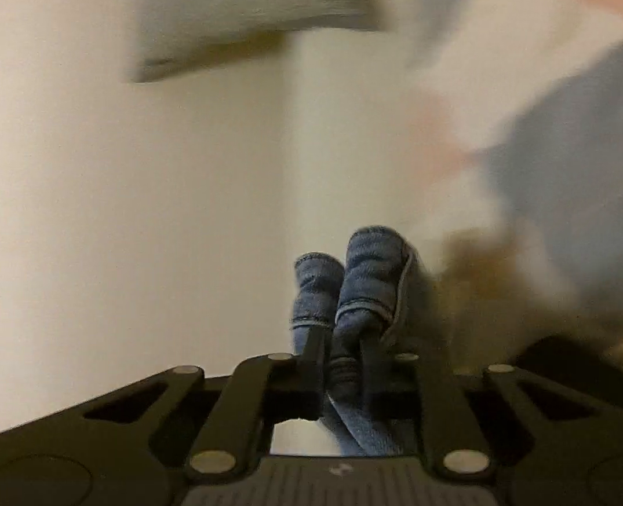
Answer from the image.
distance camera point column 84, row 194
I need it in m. 0.639
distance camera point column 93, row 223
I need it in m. 0.646
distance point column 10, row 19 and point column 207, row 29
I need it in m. 0.491
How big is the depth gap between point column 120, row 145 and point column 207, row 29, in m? 0.155
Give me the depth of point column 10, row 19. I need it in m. 0.580
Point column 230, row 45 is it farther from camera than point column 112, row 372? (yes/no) No.
